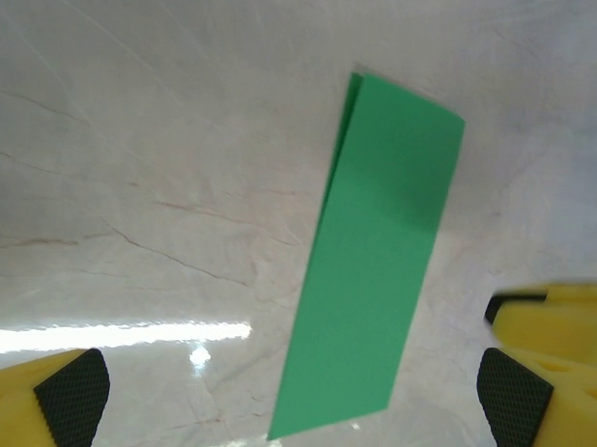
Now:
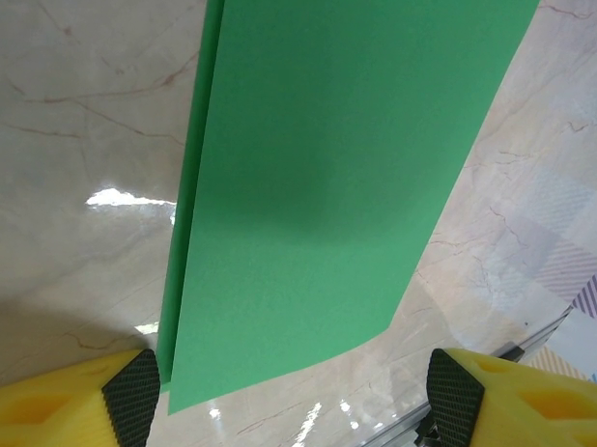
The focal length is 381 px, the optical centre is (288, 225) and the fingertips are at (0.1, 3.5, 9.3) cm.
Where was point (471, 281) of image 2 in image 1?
[455, 378]
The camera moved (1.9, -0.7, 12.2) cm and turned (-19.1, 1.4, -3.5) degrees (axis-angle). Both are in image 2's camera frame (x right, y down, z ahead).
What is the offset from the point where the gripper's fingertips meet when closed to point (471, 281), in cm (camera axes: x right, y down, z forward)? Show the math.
Same point in image 1: (455, 378)
Lens distortion: small
Without the rotation = (455, 378) rotated by (19.1, -1.4, 3.5) degrees = (427, 251)
Parallax in x = 427 − 471 = -44 px
Pixels from centre = 427 − 288 = 139 px
Depth = (focal length × move right − pixels from centre × move ahead) / parallax = (381 × 1.9 − 139 × 12.2) / (-44) = (723.9 − 1695.8) / (-44) = -971.9 / (-44) = 22.1 cm
Right of the camera = (x − centre x) × depth / focal length = (471 − 288) × 22.1 / 381 = 10.6 cm
Down from the camera = (y − centre y) × depth / focal length = (281 − 225) × 22.1 / 381 = 3.2 cm
From the fingertips = (right, down, depth) − fingertips = (10.6, 3.2, 22.1) − (0.1, 3.5, 9.3) = (10.5, -0.3, 12.8) cm
If I closed now, would that point be between the fingertips? no
